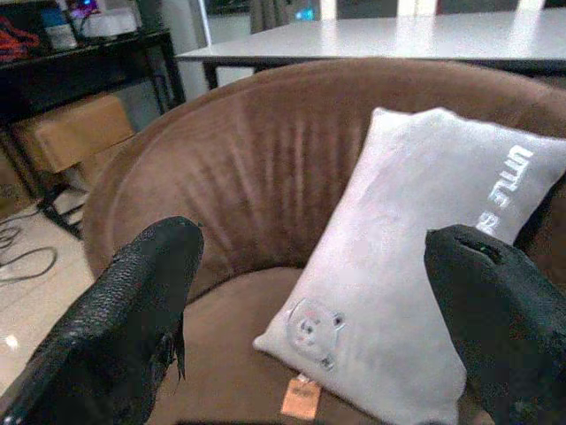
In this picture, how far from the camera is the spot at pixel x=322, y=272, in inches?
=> 18.5 in
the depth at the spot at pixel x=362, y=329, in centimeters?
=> 42.0 cm
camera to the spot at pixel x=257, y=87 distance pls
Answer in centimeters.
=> 66.4 cm
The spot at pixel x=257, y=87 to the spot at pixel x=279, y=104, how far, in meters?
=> 0.058 m
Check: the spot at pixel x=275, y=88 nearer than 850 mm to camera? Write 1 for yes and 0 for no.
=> 1
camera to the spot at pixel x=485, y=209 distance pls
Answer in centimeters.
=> 41.7 cm
